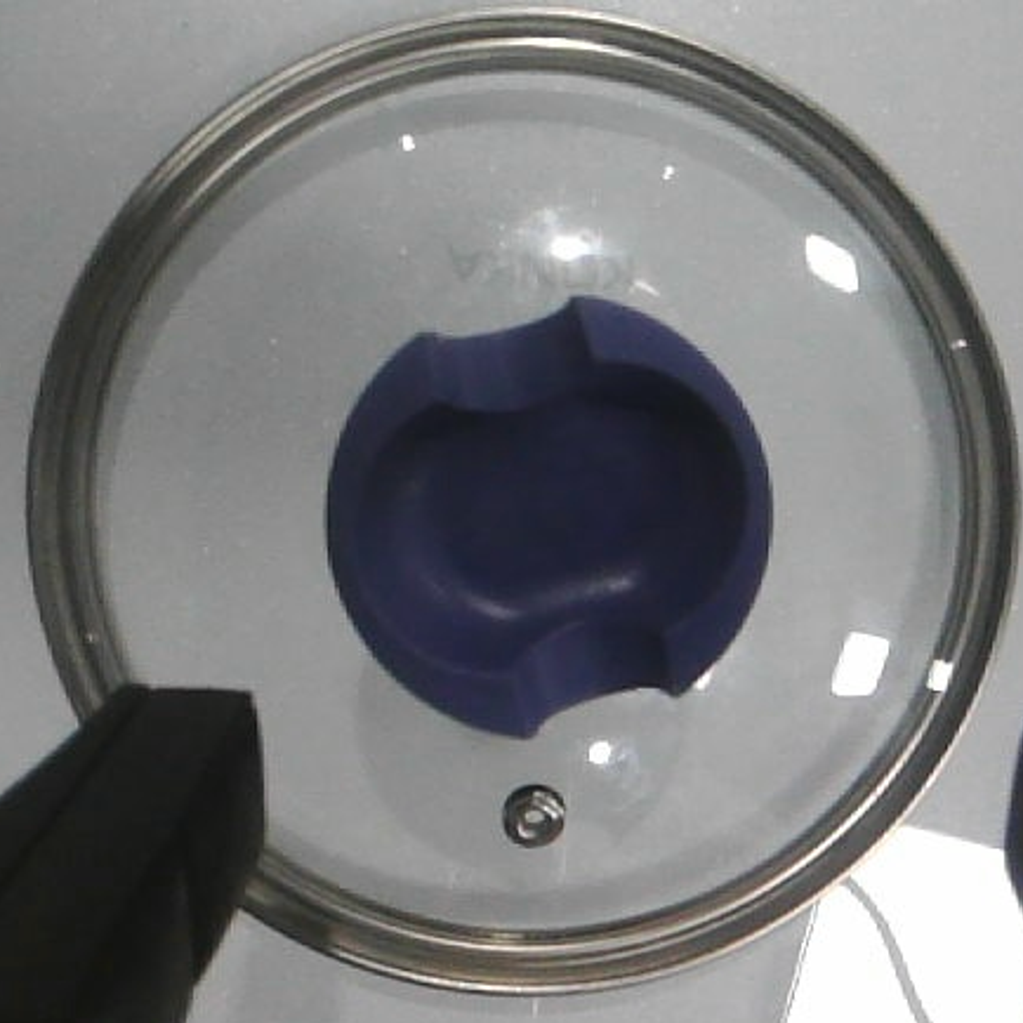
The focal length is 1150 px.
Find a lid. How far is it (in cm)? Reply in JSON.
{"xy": [524, 406], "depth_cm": 16.1}
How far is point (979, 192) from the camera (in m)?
0.221
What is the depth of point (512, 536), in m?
0.165
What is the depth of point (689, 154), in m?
0.215
